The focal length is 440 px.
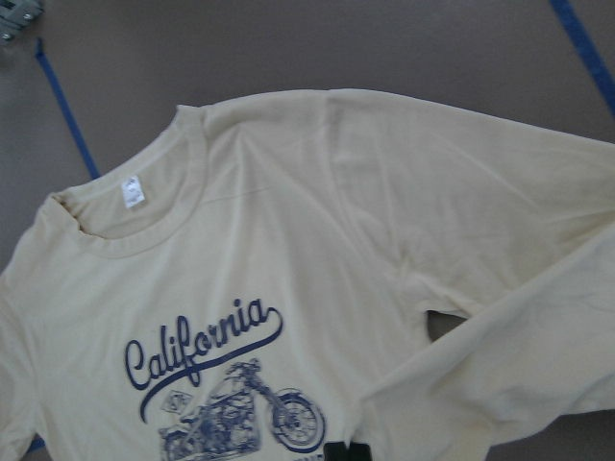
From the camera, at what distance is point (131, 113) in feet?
1.333

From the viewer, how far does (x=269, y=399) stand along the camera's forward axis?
1.229ft

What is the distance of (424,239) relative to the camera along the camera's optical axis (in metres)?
0.329

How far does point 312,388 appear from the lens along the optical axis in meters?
0.362

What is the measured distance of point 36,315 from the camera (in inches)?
18.06

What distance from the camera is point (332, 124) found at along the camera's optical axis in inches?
13.53

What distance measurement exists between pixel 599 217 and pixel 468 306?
0.104 meters

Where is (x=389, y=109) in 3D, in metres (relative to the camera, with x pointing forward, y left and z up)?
(0.331, -0.060, 0.089)

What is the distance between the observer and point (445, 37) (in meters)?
0.316

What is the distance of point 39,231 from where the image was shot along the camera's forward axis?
0.447 m

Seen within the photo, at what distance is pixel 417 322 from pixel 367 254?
0.063 metres

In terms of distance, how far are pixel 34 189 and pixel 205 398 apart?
273 millimetres

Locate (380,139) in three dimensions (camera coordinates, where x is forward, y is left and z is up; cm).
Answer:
(33.4, -5.4, 6.7)

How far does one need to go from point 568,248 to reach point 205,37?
32.5 centimetres

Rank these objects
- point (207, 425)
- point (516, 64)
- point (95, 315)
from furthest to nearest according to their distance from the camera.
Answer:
point (95, 315) → point (207, 425) → point (516, 64)

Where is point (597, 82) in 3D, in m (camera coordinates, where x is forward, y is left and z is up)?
(0.288, -0.188, 0.096)

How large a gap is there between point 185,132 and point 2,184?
0.232 m

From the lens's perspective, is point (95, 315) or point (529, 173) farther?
point (95, 315)

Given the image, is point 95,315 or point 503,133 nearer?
point 503,133

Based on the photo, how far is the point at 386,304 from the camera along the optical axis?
1.116 feet

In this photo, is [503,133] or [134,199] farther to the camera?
[134,199]

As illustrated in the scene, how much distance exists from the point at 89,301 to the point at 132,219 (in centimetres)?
9.5

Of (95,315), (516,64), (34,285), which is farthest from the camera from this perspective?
(34,285)
